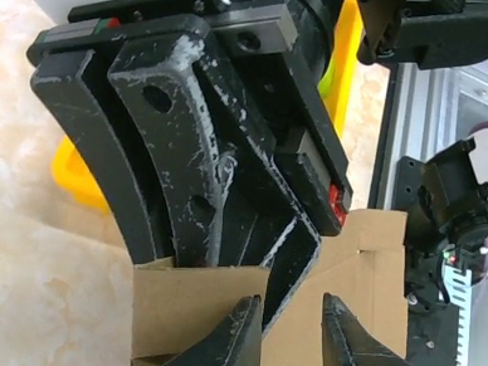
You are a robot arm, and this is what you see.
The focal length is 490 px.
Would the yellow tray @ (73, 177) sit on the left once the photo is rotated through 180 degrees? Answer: no
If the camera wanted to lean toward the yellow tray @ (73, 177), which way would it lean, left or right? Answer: left
